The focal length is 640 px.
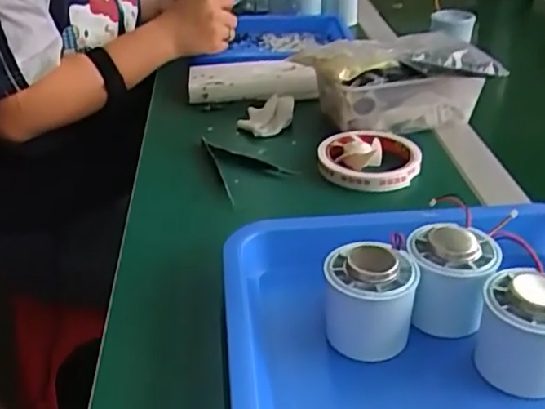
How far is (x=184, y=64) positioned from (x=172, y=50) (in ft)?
0.075

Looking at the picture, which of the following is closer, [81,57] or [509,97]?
[81,57]

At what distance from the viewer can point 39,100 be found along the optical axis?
686 mm

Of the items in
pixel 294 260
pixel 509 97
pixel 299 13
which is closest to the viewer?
pixel 294 260

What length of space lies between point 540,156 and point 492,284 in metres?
1.592

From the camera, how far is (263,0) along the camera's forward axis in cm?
100.3

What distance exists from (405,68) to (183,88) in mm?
260

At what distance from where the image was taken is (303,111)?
2.323 feet

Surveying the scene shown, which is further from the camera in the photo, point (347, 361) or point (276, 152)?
point (276, 152)

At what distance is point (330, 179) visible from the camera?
1.868 feet

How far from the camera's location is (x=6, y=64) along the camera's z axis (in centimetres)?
64.9

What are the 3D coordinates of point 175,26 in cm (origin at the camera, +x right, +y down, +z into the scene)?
(-11.5, -20.9, 74.8)

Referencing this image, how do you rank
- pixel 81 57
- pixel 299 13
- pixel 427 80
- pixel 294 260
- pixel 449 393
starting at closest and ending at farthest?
pixel 449 393 < pixel 294 260 < pixel 427 80 < pixel 81 57 < pixel 299 13

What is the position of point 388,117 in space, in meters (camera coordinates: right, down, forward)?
(0.114, -0.085, 0.631)

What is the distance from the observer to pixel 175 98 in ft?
2.394

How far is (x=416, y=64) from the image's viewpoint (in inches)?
23.06

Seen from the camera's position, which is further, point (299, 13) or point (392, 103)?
point (299, 13)

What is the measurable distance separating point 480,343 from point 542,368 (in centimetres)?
3.6

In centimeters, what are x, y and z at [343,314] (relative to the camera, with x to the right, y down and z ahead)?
(4.3, 6.6, 38.2)

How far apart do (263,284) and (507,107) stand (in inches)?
53.22

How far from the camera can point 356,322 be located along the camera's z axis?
379 mm

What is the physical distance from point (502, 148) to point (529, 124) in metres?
0.108

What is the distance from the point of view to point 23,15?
658 millimetres
